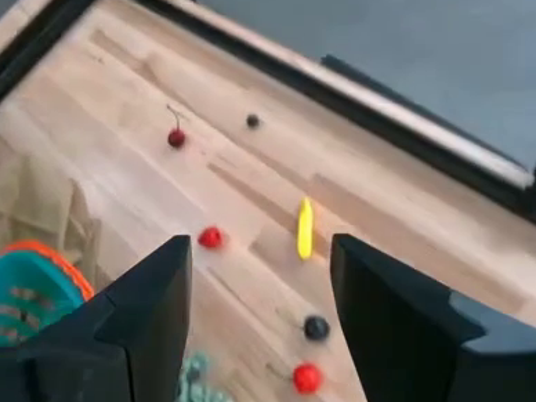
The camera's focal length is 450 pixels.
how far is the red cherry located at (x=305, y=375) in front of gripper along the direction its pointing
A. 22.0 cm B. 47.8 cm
A
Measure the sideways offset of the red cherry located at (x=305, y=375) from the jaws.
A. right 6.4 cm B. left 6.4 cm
A
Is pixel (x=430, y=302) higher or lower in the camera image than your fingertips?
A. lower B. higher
A
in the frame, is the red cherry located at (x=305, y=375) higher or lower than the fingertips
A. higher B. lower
B
